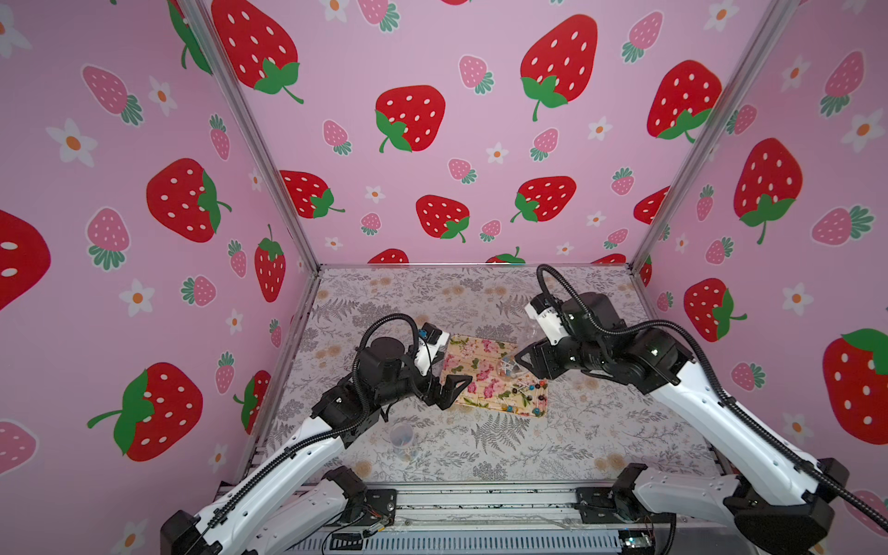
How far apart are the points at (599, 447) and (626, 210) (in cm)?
73.8
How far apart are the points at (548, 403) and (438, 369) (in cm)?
31.5
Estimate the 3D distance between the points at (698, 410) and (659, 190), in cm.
84.5
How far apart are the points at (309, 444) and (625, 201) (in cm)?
108.0
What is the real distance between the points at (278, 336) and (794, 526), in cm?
115.4
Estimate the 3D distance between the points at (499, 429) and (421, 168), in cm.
76.2
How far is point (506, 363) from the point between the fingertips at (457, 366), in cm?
11.4
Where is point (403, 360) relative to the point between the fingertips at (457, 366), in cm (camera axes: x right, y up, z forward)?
-8.8, 4.2, -16.2
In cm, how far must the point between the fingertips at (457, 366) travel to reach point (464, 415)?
24.4
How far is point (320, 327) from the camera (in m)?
1.070
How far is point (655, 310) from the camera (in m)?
1.172
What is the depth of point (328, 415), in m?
0.517
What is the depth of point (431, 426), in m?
0.876
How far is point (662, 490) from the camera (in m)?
0.588
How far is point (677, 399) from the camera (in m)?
0.438
